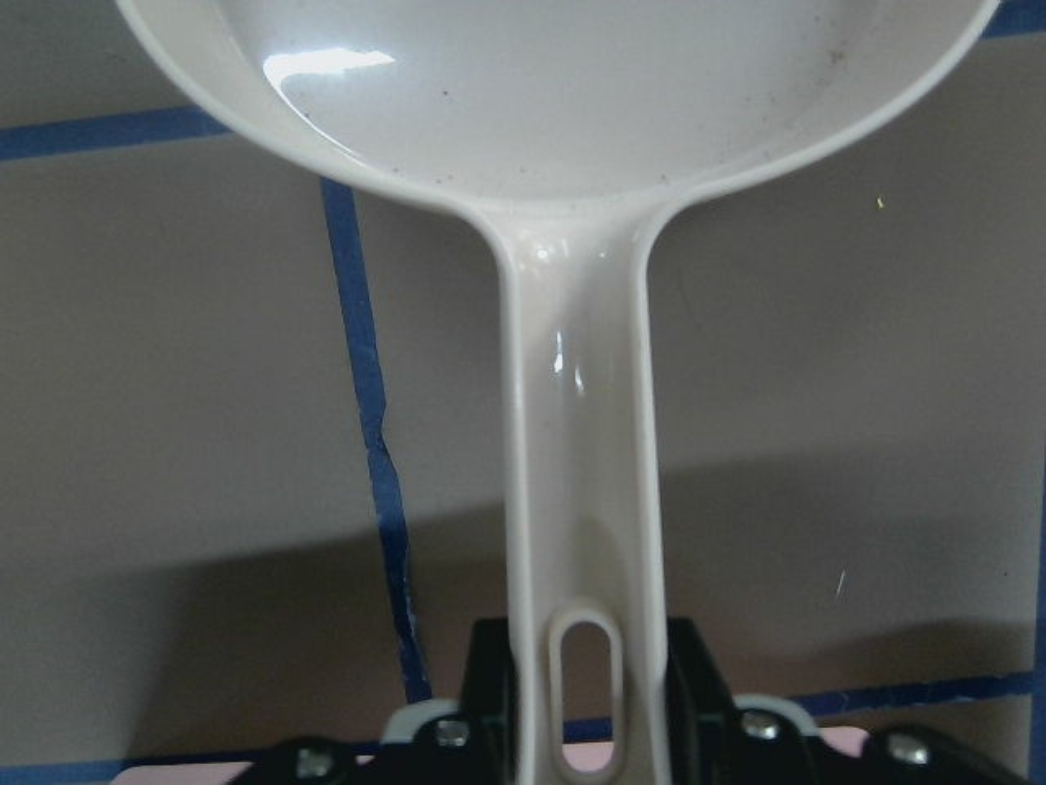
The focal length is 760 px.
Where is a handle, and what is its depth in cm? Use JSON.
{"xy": [582, 506], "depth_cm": 15.4}
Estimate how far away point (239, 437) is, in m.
0.264
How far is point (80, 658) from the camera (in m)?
0.287
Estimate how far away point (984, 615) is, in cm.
26.9
